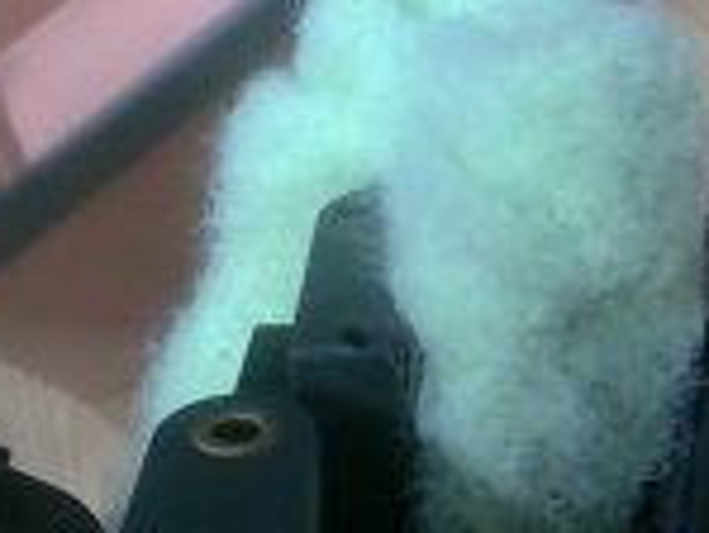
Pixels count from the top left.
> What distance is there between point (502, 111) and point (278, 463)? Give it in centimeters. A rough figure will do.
3 cm.
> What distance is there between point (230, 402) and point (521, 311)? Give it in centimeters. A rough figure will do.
2 cm.
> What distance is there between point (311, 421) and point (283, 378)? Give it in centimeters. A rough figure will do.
1 cm.
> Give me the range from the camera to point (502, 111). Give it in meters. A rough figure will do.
0.07 m.
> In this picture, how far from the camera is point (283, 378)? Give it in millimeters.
82 mm.
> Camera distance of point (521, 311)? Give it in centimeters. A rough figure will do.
7 cm.
